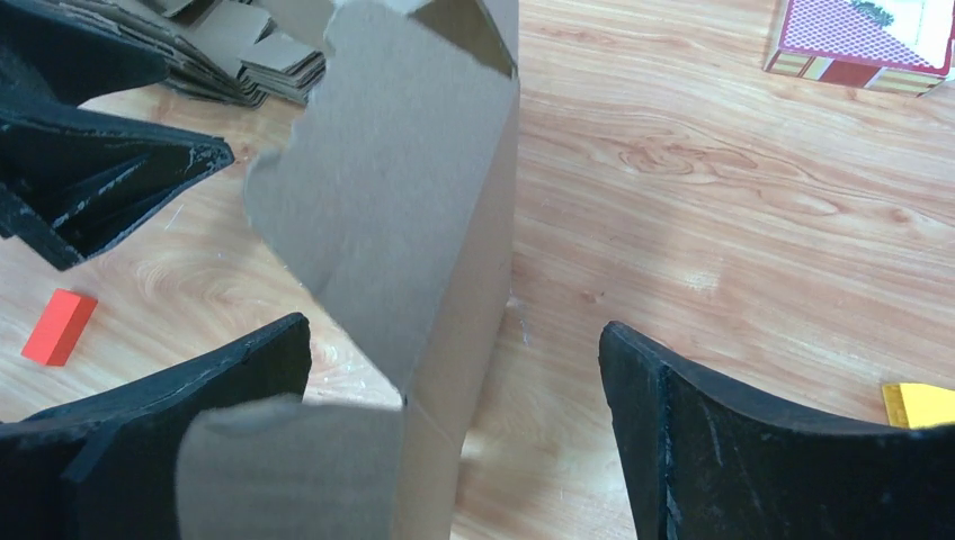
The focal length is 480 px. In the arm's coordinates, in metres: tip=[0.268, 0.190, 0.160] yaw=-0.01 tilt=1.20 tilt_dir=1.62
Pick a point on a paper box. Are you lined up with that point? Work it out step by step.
Paper box: pixel (860, 44)
Spot straight below the gripper: (453, 325)
Offset right in the image ≈ 0.223 m
Offset up in the image ≈ 0.187 m
Image right, in the arm's axes = (cos(yaw), sin(yaw)) = (cos(-0.01), sin(-0.01)) = (1.000, -0.010)
Image up, in the arm's axes = (-sin(yaw), cos(yaw)) = (0.010, 1.000)
Move = offset right * image right + offset up * image up = 0.223 * (1.000, -0.010) + 0.187 * (0.010, 1.000) = (0.225, 0.185) m
Goal = tip + move = (0.268, 0.190) + (0.225, 0.185) = (0.493, 0.375) m
Distance to move = sqrt(0.225^2 + 0.185^2) = 0.291 m
Lined up (within 0.02 m)? 0.291 >= 0.02, so no
